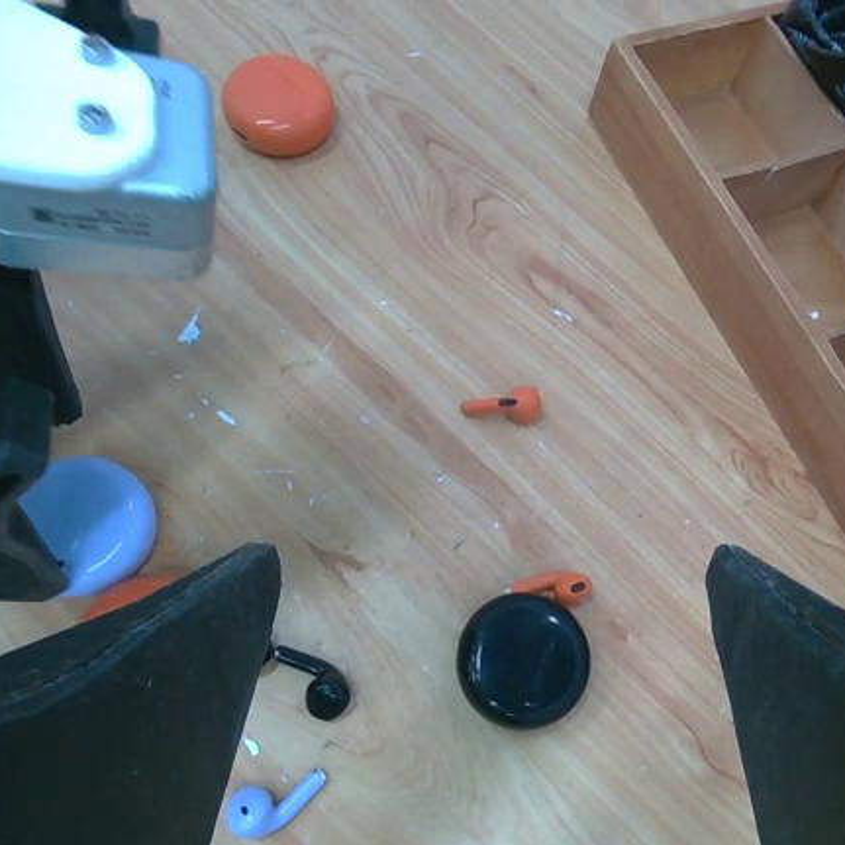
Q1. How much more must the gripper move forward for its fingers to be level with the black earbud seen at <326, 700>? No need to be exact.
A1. ~27mm

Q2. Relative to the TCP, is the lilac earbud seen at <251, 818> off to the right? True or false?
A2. False

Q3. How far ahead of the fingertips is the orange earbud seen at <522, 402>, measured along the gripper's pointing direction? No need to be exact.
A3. ~143mm

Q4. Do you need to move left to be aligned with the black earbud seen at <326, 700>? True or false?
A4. True

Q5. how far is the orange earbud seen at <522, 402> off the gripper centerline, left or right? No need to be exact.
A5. Right by 6mm

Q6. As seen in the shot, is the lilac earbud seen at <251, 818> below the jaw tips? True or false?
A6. True

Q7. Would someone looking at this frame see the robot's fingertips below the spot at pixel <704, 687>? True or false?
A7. False

